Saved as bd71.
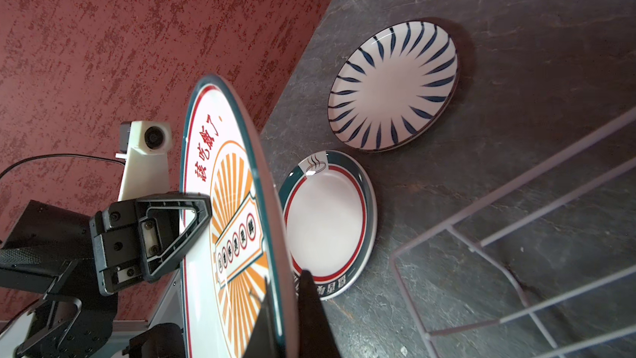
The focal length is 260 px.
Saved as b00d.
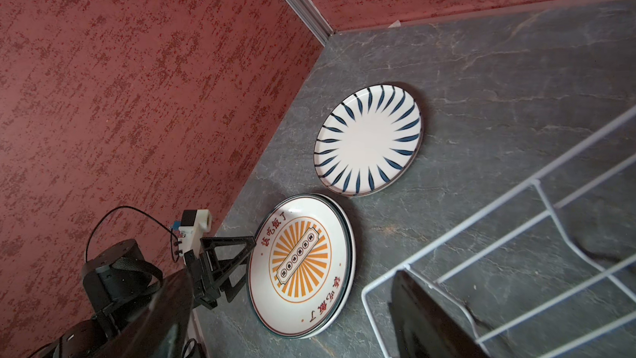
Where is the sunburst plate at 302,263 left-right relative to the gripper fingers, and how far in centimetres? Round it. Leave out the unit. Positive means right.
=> +3
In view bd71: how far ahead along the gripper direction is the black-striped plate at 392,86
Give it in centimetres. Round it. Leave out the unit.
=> 31
